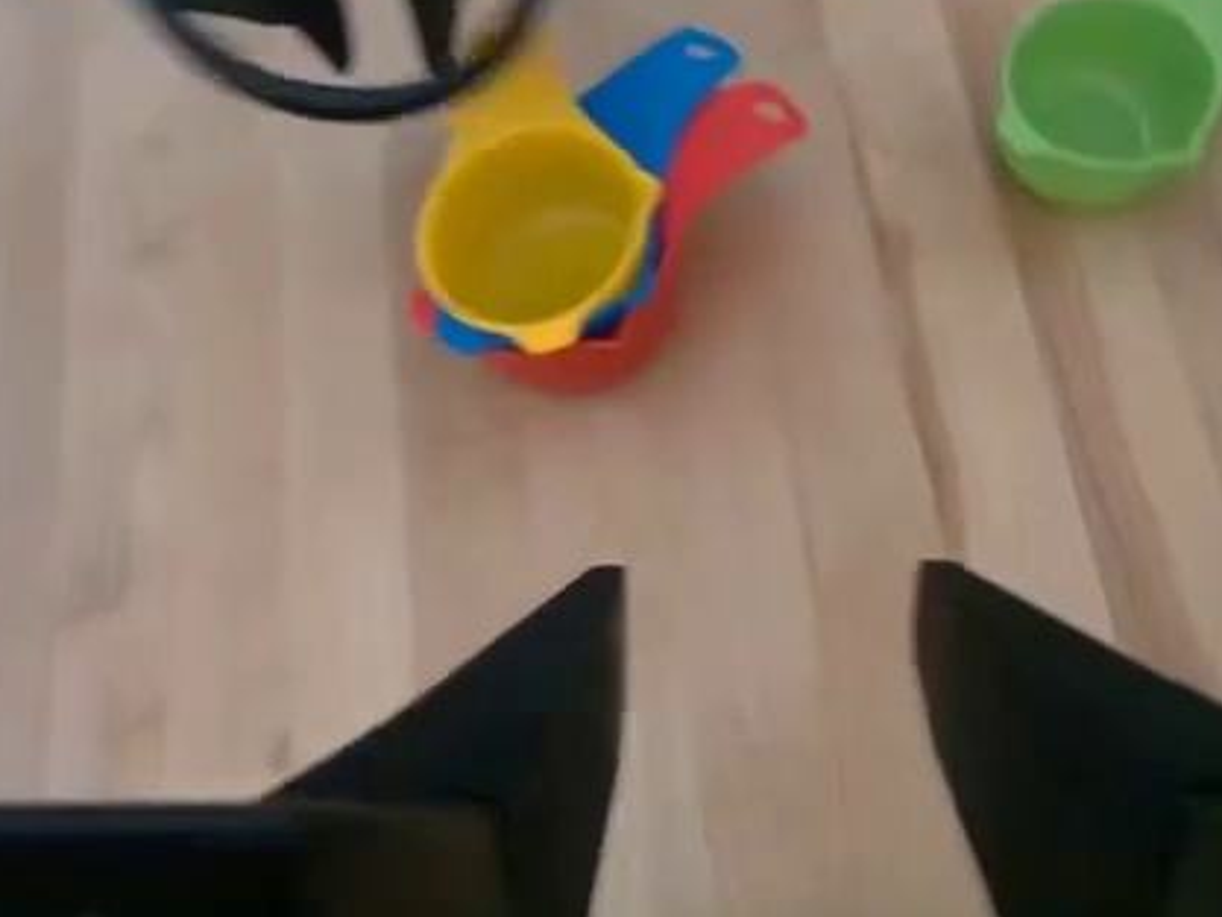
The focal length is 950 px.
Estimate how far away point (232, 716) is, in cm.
33.3
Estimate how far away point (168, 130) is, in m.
0.413
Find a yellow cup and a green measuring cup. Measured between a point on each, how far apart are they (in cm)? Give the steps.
Yellow cup: at (543, 194), depth ≈ 33.7 cm
Green measuring cup: at (1129, 57), depth ≈ 34.1 cm
Gap across the image ≈ 21.8 cm
Depth gap = 34.1 − 33.7 = 0.4 cm
Straight-line distance = √(gap across the image² + depth gap²) = √(21.8² + 0.4²) = 21.8 cm
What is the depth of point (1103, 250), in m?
0.343
